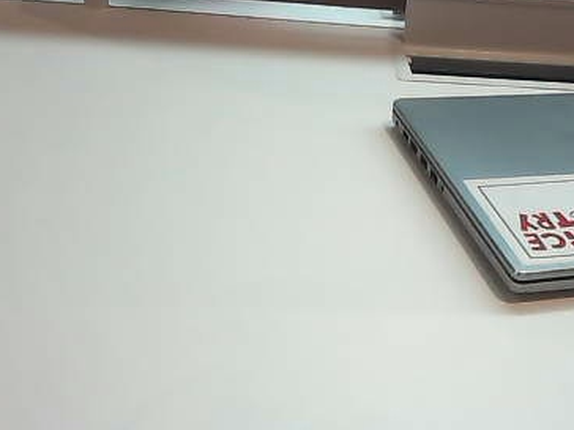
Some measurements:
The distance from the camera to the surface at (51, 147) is 50.9 cm.
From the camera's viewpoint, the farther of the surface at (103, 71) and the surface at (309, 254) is the surface at (103, 71).
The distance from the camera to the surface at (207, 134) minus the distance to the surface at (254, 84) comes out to -8.9 cm.
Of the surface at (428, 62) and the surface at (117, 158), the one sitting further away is the surface at (428, 62).
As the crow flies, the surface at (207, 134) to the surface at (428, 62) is 28.4 cm.
